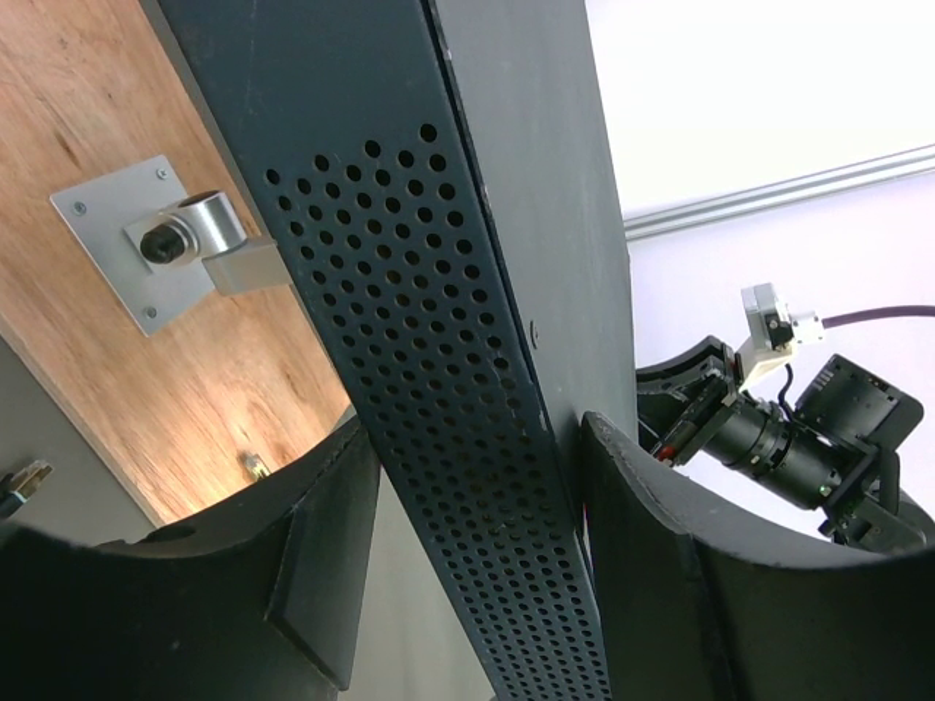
<question>How far is the brown board at (235, 380) from my fingertips?
A) 99.4 centimeters
B) 20.7 centimeters
C) 35.0 centimeters
D) 59.0 centimeters</question>
<answer>C)</answer>
